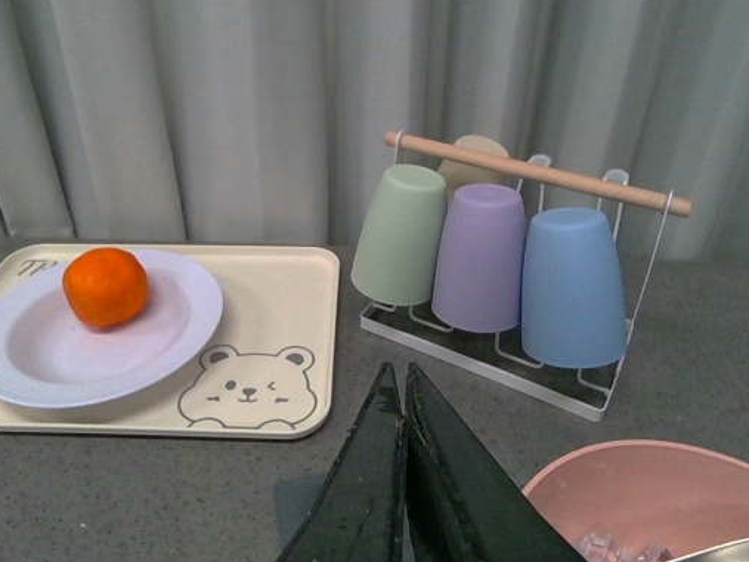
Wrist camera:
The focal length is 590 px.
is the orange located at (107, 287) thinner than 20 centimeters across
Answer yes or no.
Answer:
yes
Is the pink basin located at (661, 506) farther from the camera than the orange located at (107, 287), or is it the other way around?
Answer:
the orange
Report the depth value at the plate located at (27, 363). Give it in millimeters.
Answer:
521 millimeters
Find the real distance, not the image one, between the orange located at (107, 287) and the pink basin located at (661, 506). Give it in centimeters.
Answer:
46.6 centimeters
